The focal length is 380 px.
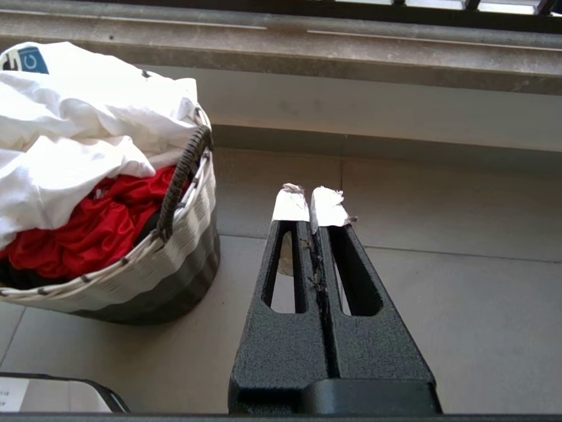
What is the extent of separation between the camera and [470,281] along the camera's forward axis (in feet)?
2.591

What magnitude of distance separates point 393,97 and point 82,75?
1.901 feet

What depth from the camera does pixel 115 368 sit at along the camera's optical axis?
2.259ft

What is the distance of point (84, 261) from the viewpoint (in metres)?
0.407

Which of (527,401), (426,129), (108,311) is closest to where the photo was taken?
(108,311)

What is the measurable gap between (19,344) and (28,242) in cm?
41.4

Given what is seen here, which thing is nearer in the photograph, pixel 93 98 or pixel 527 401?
pixel 93 98

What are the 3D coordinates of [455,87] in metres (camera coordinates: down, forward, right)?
(-0.234, 0.727, 0.329)

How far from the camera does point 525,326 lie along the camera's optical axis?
74.8cm

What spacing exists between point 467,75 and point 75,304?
735mm

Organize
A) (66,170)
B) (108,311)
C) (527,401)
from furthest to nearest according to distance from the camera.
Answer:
(527,401)
(108,311)
(66,170)

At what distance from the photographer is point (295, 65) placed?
723 mm

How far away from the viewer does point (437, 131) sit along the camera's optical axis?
2.809 feet

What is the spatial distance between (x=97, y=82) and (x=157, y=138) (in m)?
0.092

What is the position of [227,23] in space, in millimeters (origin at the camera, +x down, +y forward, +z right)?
(-366, 749, -105)

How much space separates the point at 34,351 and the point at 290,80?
2.327ft

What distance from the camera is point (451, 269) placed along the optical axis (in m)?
0.800

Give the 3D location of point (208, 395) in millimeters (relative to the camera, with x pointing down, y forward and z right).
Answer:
(324, 667, -127)

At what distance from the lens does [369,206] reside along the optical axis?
0.871 metres

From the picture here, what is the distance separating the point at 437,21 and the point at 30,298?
0.781 m

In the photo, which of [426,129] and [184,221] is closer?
[184,221]

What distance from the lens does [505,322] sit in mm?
750

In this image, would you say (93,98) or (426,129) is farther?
(426,129)
